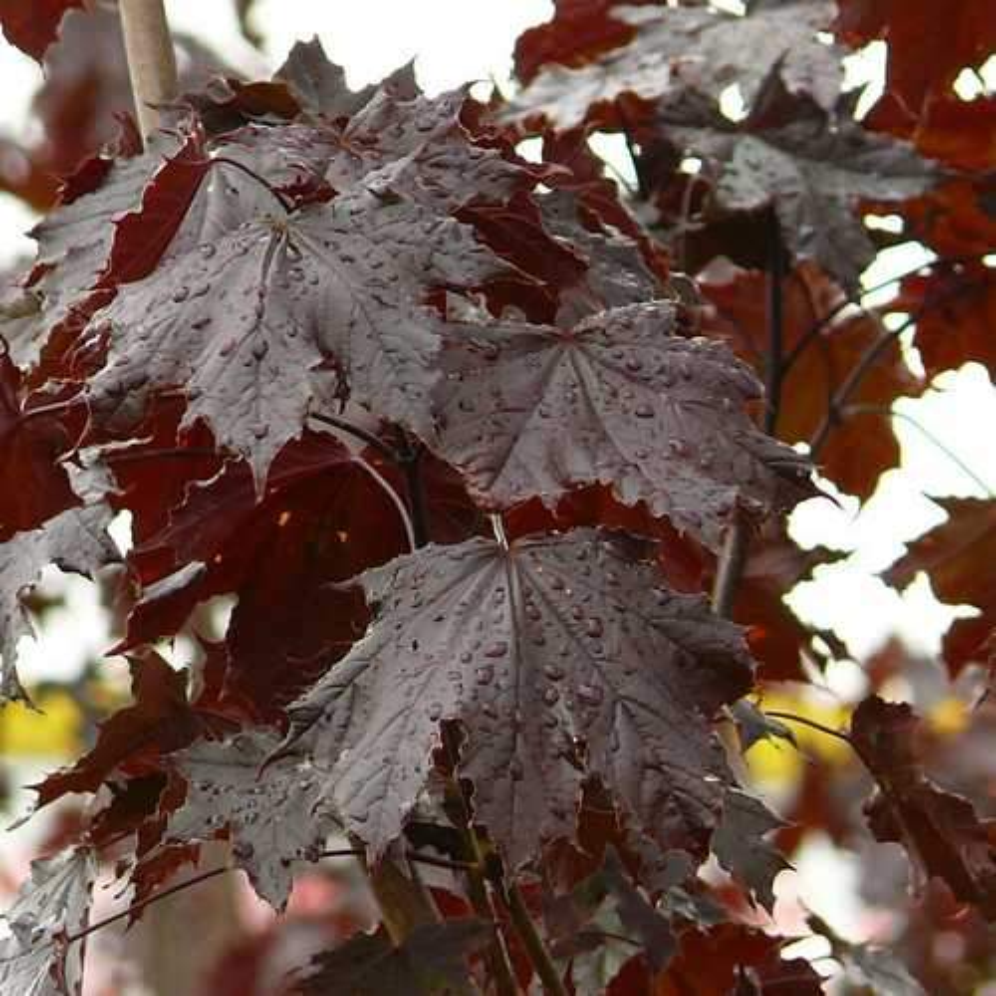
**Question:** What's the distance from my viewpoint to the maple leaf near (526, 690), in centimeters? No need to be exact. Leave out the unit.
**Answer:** 93

